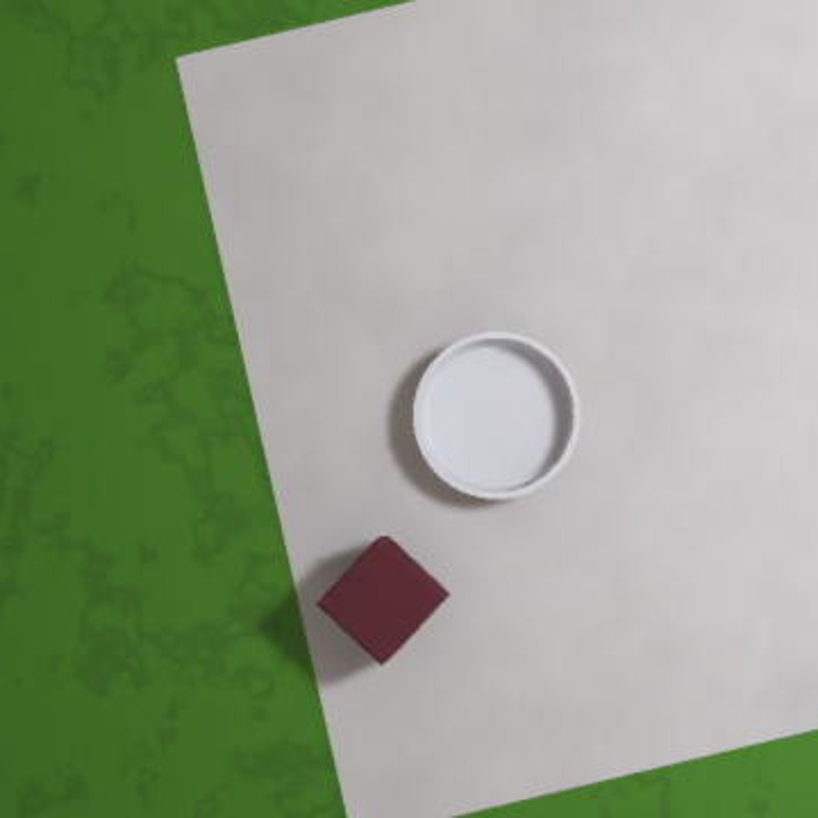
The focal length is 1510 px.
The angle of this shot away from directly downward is 7°.
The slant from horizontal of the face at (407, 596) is 0°.
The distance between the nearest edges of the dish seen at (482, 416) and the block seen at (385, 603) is 3 cm.
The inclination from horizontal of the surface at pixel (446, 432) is 0°.
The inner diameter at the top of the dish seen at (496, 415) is 6 cm.
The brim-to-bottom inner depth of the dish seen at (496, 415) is 1 cm.
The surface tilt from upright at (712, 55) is 90°.
